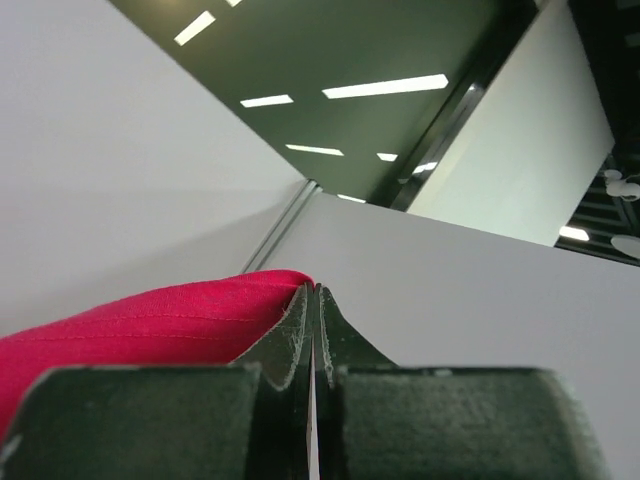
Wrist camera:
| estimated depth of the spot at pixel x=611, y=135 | 2.18 meters |
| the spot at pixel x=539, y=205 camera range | 1.97 meters |
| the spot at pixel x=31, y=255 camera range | 0.61 meters |
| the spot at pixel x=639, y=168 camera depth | 2.24 meters |
